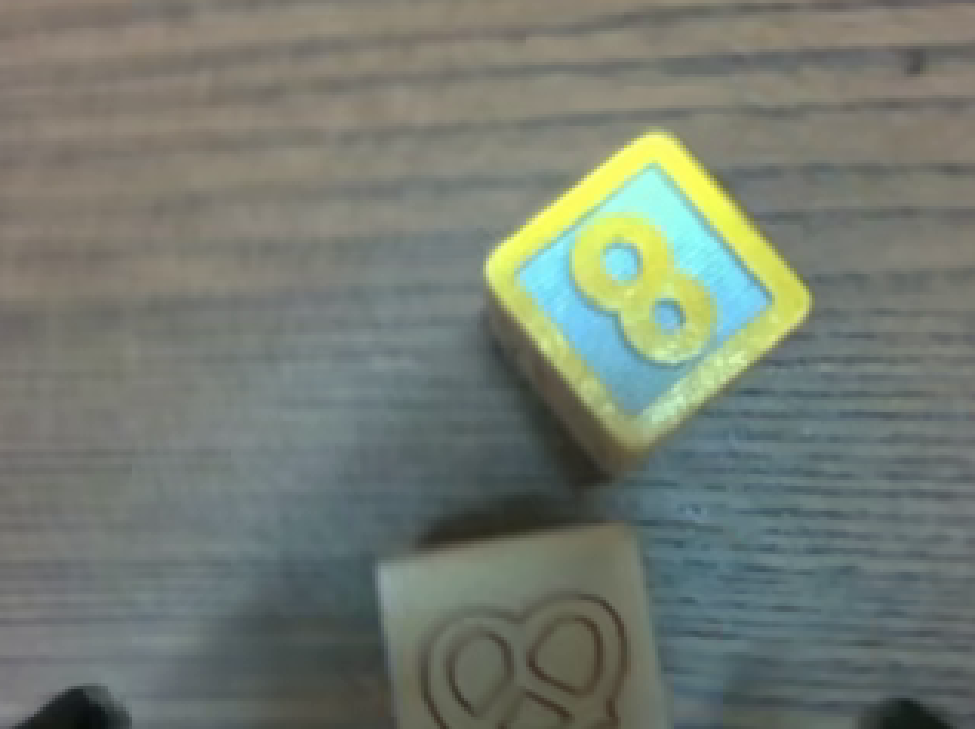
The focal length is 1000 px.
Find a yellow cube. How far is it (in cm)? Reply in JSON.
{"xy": [644, 293], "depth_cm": 11.7}
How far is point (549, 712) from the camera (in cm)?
11.0
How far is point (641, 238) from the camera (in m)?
0.118
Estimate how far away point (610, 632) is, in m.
0.111
